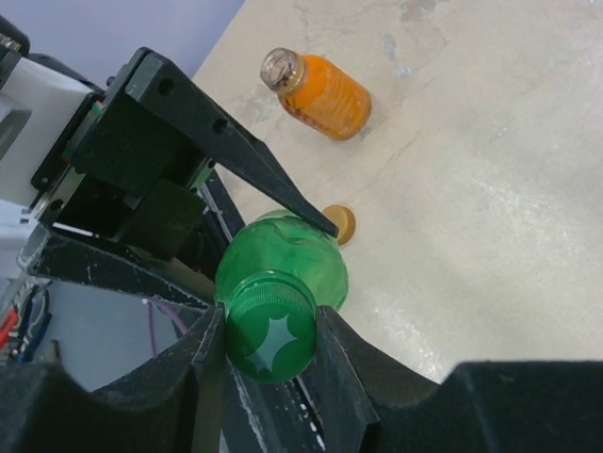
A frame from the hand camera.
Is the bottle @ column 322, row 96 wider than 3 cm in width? yes
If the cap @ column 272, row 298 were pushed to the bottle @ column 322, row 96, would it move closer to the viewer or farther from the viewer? farther
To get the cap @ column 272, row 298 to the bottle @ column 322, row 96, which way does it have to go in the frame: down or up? up
